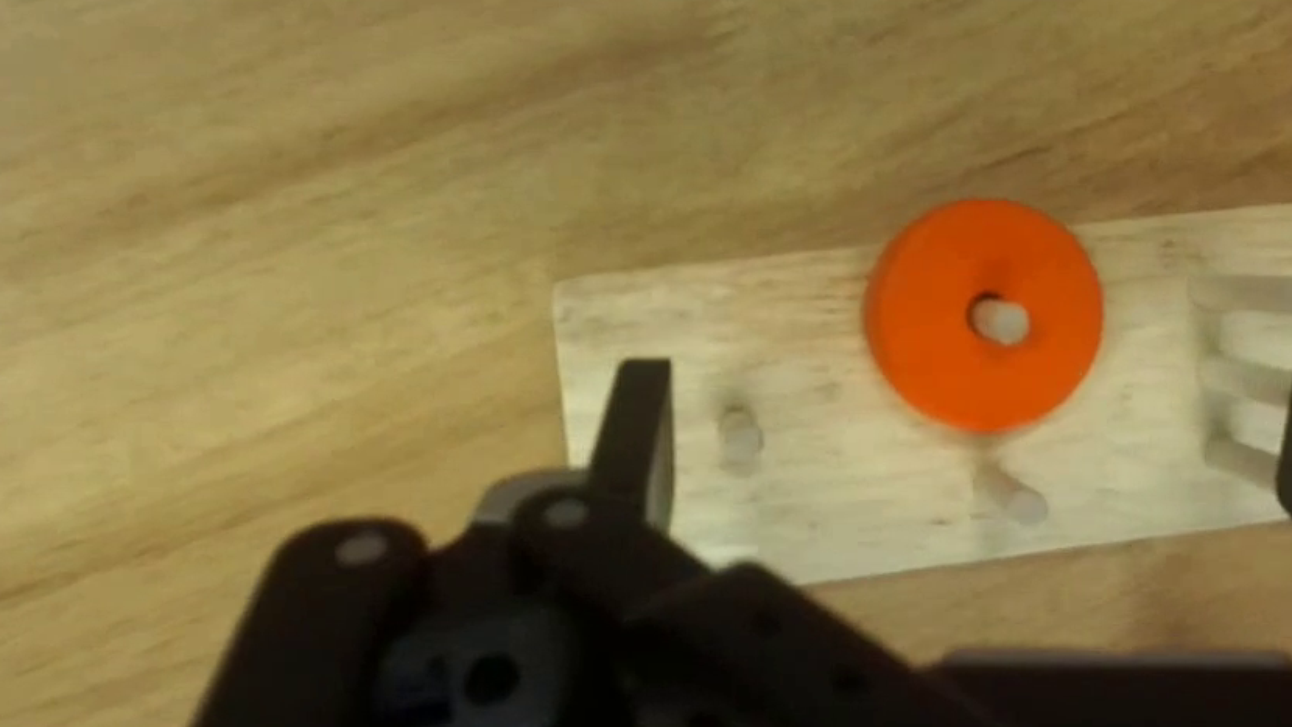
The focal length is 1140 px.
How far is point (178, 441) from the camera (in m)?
0.18
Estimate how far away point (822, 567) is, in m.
0.20
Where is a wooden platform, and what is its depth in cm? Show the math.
Position in the image: (852, 506)
Edge pixels: (1151, 218), (1185, 531)
Size in pixels = √((1185 - 1151)² + (531 - 218)²) = 315 px
Physical size ≈ 5.6 cm
Depth = focal length × physical size / size in pixels = 1140 × 5.6 / 315 = 20.3 cm
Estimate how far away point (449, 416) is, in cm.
19.0
